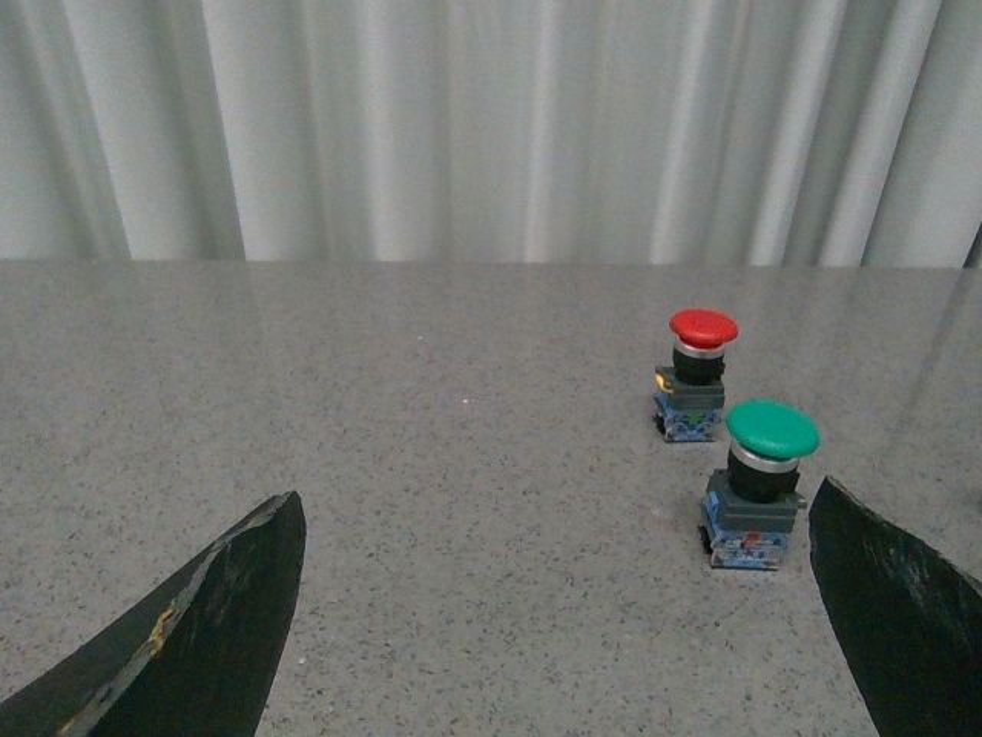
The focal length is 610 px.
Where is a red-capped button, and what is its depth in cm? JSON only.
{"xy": [700, 329], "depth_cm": 34.5}
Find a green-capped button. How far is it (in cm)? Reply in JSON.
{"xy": [775, 430], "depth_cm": 26.1}
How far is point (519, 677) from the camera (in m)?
0.24
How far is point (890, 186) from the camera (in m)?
0.65
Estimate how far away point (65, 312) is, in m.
0.54
